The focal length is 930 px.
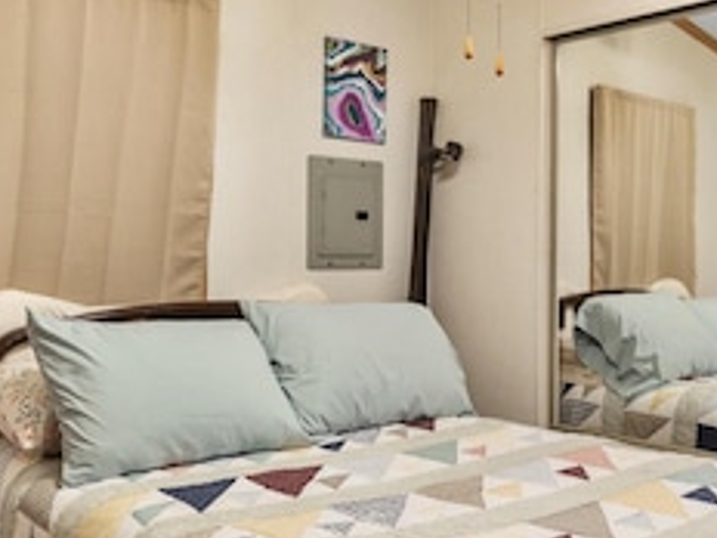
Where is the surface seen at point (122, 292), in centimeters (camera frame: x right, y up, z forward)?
(-70, -7, 283)

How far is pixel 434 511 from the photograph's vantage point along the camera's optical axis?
179cm

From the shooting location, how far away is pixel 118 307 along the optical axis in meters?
2.68

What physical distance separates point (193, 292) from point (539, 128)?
1.32 metres

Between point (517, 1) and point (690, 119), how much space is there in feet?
2.71

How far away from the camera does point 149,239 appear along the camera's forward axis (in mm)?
2873

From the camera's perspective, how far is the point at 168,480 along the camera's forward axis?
2.05 meters

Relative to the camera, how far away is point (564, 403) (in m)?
3.20

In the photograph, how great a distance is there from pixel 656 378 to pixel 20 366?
6.11ft

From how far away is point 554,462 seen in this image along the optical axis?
215cm

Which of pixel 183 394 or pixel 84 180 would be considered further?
pixel 84 180

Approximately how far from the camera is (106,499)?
1.95 metres

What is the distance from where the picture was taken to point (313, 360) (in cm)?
260

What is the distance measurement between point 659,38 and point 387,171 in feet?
3.60

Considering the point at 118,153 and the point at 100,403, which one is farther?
the point at 118,153

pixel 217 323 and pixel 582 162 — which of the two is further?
pixel 582 162

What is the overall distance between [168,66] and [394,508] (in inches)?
65.1

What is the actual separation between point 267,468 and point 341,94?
5.32ft

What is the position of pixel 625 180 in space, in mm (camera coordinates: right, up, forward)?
(886, 291, 3035)

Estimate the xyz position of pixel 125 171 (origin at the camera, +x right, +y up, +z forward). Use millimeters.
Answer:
(-689, 290, 2815)

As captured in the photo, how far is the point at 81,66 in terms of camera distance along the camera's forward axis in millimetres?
2717

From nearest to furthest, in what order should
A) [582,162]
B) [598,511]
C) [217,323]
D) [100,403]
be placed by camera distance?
1. [598,511]
2. [100,403]
3. [217,323]
4. [582,162]

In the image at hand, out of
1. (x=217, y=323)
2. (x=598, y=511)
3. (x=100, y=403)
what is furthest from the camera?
(x=217, y=323)
